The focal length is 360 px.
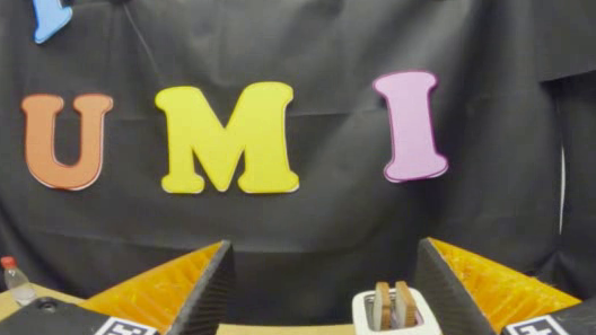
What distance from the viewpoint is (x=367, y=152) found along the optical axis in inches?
33.26

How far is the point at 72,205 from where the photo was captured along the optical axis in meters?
0.877

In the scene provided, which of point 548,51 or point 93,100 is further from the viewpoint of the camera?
point 93,100

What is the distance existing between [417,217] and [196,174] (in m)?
0.545

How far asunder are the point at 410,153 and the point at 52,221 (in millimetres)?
1014

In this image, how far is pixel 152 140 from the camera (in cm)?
87.6

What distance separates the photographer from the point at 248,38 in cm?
85.2

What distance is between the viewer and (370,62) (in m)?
0.837

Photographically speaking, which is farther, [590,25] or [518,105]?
[518,105]

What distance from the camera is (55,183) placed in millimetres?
872

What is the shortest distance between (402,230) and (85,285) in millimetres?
907

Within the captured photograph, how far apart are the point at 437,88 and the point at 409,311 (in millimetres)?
598

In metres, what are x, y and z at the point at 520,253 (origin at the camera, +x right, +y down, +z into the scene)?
(0.561, 0.296, 0.801)

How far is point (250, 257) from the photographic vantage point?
86.4cm

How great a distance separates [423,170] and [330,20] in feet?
1.606

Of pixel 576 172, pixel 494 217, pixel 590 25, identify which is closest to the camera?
pixel 590 25

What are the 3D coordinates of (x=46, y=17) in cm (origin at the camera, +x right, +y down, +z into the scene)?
(-82.6, -47.4, 85.7)

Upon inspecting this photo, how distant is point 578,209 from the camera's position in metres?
0.690

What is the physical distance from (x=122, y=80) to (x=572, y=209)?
4.013ft

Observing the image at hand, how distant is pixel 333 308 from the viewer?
0.863 metres

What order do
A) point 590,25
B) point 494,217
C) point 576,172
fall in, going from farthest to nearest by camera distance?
point 494,217 → point 576,172 → point 590,25

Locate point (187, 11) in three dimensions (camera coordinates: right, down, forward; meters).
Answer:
(-0.306, -0.459, 0.857)

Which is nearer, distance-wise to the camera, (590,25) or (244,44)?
(590,25)
